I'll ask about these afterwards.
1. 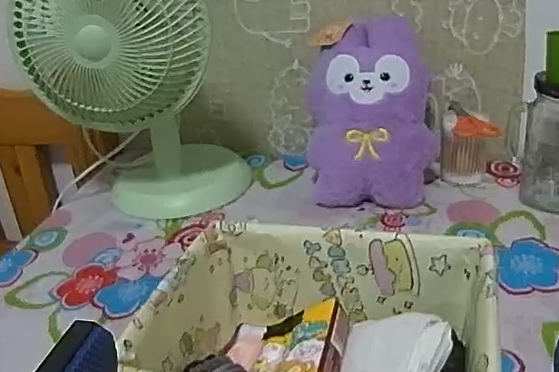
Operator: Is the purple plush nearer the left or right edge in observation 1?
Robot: right
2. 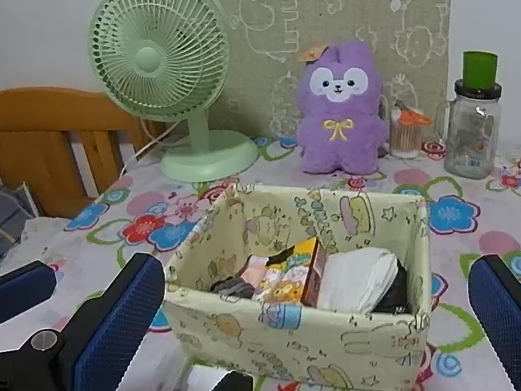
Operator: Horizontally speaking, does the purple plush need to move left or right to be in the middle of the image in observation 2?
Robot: left
